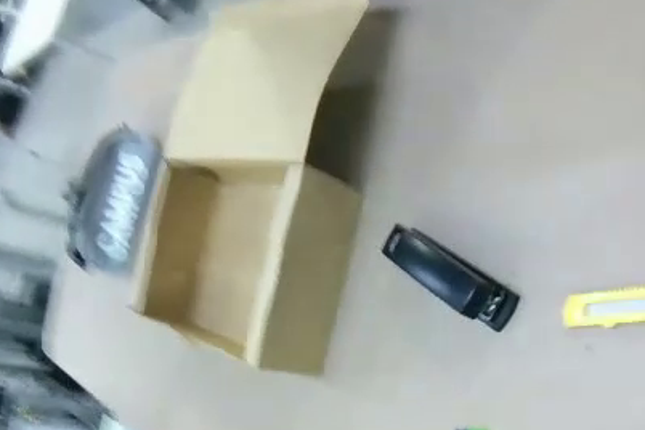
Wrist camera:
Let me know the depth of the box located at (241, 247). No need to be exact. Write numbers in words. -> Sixty-seven centimetres
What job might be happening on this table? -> It looks like items on the table may be about to be packed into the empty cardboard container.
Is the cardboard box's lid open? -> Yes, its lid is standing open.
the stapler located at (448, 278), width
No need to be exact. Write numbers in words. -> Three centimetres
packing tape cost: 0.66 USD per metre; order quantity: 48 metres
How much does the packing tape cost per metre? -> 0.66 USD
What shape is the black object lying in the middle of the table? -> It is long and narrow, with a roughly rectangular outline.
